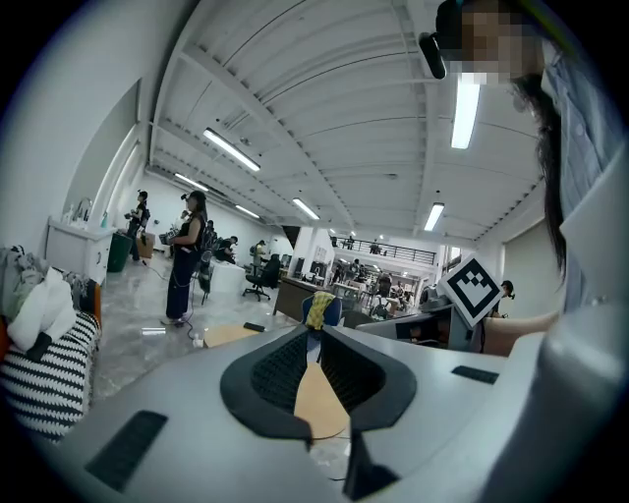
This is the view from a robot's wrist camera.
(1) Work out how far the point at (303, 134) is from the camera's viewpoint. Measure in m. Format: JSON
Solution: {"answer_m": 1.9}
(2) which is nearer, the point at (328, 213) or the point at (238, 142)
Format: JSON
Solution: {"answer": "point at (238, 142)"}
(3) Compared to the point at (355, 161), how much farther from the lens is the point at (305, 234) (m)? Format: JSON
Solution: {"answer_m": 3.4}
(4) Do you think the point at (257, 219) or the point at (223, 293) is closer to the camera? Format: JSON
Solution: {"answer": "point at (223, 293)"}
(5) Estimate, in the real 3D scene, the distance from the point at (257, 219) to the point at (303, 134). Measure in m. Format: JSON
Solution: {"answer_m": 4.0}
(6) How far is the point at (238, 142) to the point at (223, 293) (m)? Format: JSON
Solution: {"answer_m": 3.1}
